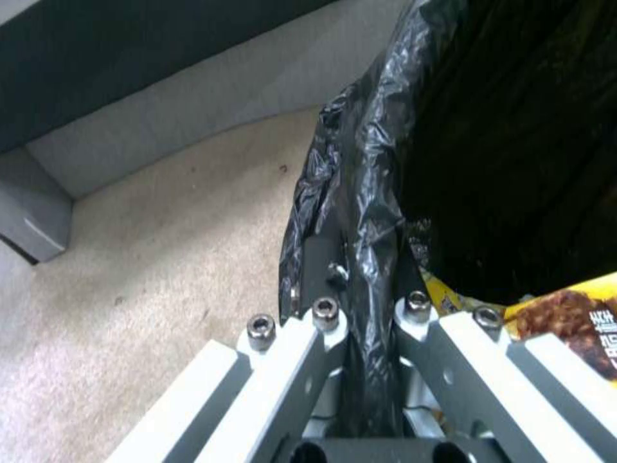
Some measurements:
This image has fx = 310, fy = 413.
In this picture, how far from the camera is the point at (11, 85)?
Answer:
Around 397 millimetres.
What is the distance between the camera and the point at (128, 395)?
Answer:
Roughly 404 millimetres.
Find the distance between the point at (150, 227) and the camera.
Answer:
550 millimetres from the camera.
Is the separation between the point at (23, 276) and the camera under 400 millimetres? True or false?
Answer:
false
Which one is deeper in the image, the point at (126, 134) or the point at (158, 314)?
Answer:
Probably the point at (126, 134).
Can you tell how far the point at (39, 265) is from the camera?
Answer:
Its depth is about 556 millimetres.
